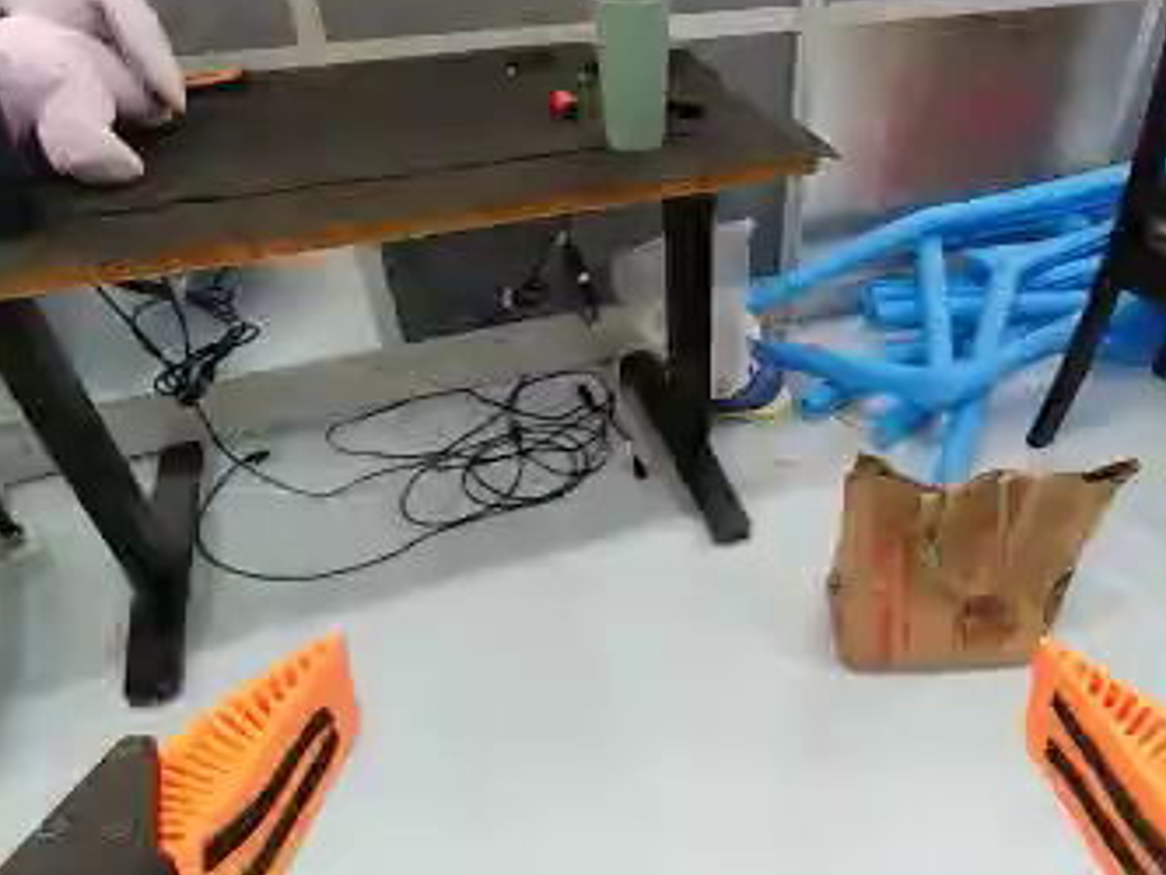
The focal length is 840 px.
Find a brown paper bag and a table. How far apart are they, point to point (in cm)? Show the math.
Brown paper bag: at (936, 582), depth ≈ 114.2 cm
Table: at (386, 141), depth ≈ 103.0 cm
Difference across the image ≈ 90.6 cm
Depth difference = 114.2 - 103.0 = 11.2 cm
Straight-line distance = √(difference across the image² + depth difference²) = √(90.6² + 11.2²) = 91.3 cm
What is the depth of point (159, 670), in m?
1.18
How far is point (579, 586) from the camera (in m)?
1.35
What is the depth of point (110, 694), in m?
1.18
